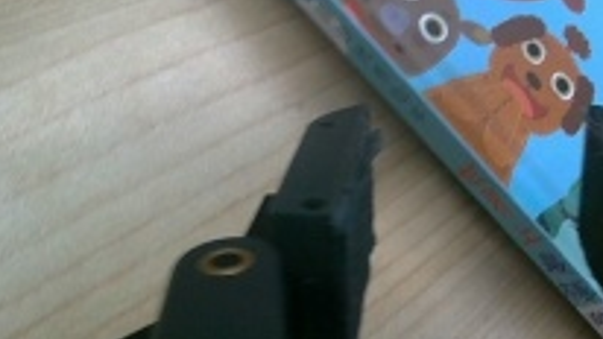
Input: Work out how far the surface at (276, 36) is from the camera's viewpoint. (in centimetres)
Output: Around 13.5cm.
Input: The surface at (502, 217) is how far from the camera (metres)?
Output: Around 0.125m.
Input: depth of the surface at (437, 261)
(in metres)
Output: Around 0.135m.
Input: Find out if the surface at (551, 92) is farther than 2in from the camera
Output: Yep.
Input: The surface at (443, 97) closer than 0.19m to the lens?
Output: Yep.
